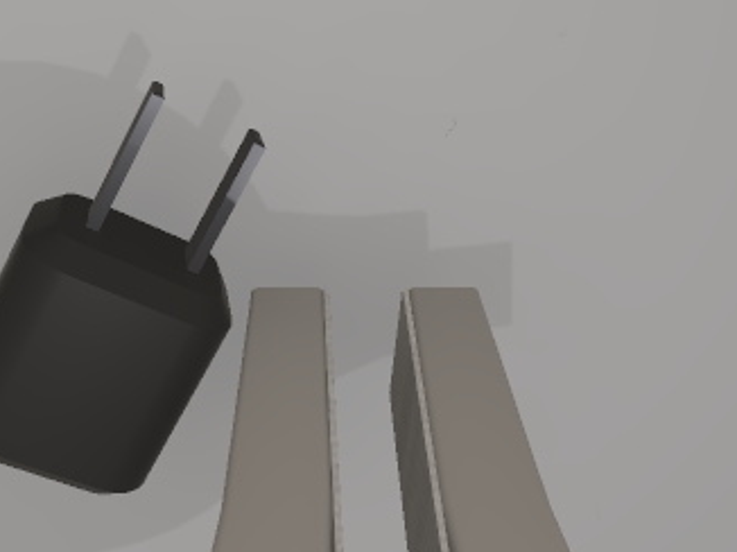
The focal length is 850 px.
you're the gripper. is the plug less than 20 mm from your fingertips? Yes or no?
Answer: No.
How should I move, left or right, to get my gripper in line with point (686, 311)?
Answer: Right.
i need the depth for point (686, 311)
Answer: About 133 mm.
